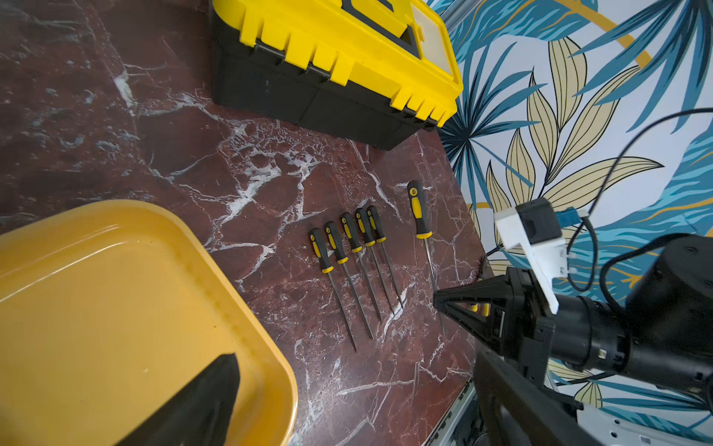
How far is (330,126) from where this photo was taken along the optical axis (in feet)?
1.38

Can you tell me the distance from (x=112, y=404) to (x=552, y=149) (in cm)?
79.1

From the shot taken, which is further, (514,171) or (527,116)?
(514,171)

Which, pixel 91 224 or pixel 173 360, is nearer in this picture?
pixel 91 224

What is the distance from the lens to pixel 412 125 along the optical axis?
1.449 feet

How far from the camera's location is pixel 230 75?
29.2cm

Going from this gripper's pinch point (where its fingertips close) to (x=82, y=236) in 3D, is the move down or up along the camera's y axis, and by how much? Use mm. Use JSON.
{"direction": "up", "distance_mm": 39}

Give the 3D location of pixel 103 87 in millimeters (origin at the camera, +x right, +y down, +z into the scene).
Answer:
(-272, -136, 268)

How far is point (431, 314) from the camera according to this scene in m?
0.47

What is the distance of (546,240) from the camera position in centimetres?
22.0

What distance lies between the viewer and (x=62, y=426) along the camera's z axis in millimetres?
188

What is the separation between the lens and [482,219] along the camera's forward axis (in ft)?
2.33

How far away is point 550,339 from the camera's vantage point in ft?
0.67

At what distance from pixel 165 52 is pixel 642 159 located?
799 mm

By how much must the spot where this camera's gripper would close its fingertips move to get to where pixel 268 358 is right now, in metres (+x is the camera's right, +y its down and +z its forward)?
(-0.088, 0.078, 0.156)

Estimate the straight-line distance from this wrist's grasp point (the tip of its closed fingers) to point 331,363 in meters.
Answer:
0.27

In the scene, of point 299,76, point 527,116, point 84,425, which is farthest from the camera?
point 527,116

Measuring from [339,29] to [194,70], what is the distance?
211 mm

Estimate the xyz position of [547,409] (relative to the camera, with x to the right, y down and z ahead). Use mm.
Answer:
(50, 46, 65)

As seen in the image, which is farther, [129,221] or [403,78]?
[403,78]

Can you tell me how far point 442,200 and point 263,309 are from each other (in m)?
0.47

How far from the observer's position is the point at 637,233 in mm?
493

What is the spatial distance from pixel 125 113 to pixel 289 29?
0.659 feet

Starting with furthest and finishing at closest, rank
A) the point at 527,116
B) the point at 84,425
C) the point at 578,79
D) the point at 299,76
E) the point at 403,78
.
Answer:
the point at 527,116 → the point at 578,79 → the point at 403,78 → the point at 299,76 → the point at 84,425

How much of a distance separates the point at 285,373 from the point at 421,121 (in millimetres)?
374

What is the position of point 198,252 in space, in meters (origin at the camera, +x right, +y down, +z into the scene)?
(-0.139, 0.025, 0.221)

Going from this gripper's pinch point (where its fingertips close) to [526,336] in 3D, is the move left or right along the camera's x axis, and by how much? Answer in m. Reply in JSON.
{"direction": "right", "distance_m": 0.151}
